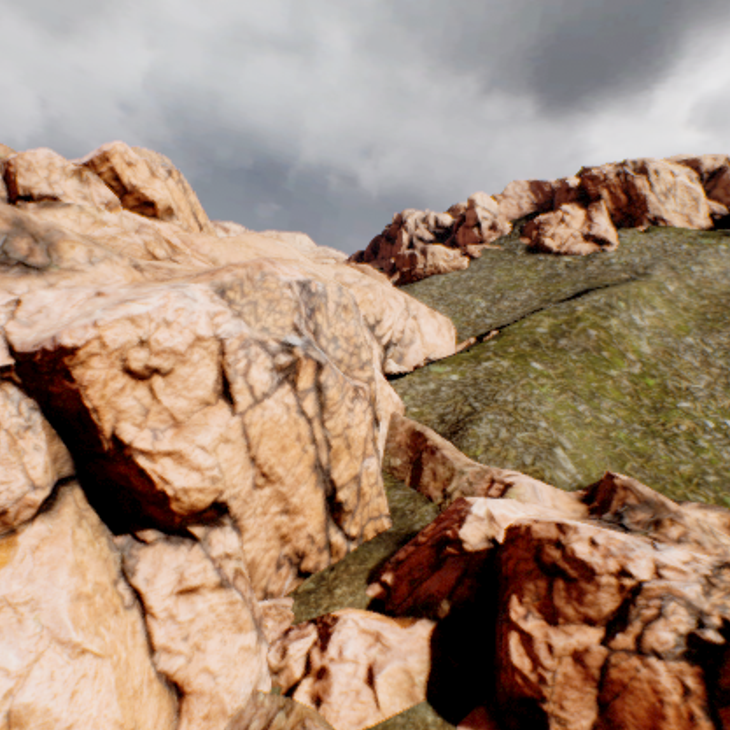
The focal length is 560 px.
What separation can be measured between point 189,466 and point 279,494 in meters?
5.38

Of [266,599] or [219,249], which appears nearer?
[266,599]

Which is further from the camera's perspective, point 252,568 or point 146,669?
point 252,568

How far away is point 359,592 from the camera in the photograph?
87.1 feet

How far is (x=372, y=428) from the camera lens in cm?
3213

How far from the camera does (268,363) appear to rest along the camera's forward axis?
24727 mm

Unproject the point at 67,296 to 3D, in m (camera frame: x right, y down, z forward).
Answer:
(-13.90, -3.12, 25.09)

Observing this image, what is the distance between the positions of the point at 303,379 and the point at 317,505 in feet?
21.3

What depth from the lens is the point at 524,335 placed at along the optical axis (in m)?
55.3

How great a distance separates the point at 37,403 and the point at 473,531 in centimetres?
1950

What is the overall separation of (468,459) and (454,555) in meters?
12.3

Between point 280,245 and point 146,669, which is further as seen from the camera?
point 280,245

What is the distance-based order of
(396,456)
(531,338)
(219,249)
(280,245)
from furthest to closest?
(531,338), (280,245), (219,249), (396,456)

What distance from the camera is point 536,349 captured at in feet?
172

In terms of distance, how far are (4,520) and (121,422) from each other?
16.7 ft

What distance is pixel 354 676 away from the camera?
2063cm

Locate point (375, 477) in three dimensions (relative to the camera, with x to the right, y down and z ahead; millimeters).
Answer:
(455, 6303, 30964)

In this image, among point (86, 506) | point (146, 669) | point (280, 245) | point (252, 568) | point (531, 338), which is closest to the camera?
point (146, 669)

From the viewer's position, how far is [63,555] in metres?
18.9

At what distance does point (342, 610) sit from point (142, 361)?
14.2 meters

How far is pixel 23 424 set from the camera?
19685mm

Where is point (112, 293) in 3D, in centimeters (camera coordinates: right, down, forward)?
(-1198, -333, 2568)

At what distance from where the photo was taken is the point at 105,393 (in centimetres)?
2022
